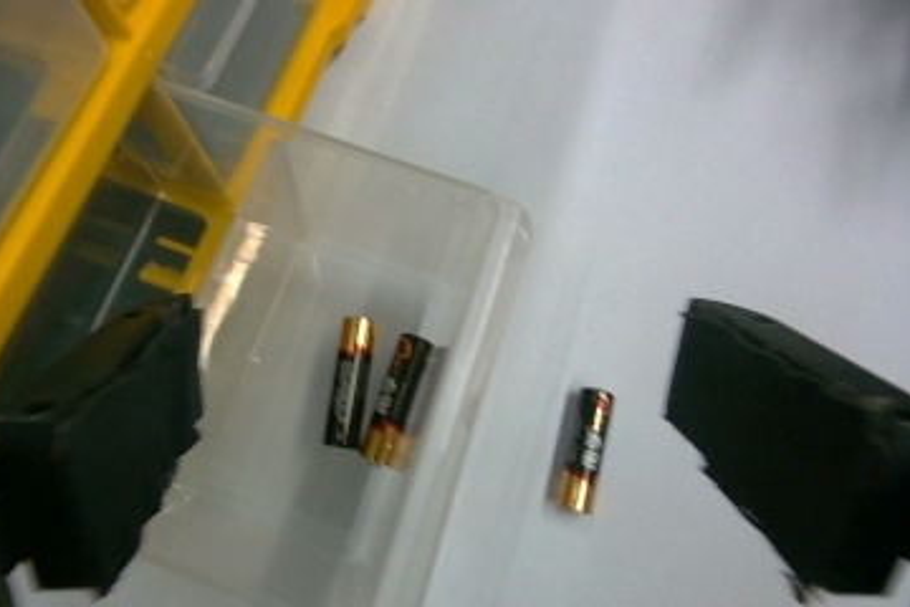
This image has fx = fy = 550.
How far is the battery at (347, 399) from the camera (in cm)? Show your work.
True span ≈ 4.9 cm
Opposite edges: (340, 447), (361, 317)
Apparent span = √((361 - 340)² + (447 - 317)²) = 132 px
Depth = focal length × true span / apparent span = 550 × 4.9 / 132 = 20.4 cm
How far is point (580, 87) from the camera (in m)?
0.278
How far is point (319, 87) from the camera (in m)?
0.281
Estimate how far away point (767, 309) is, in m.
0.244
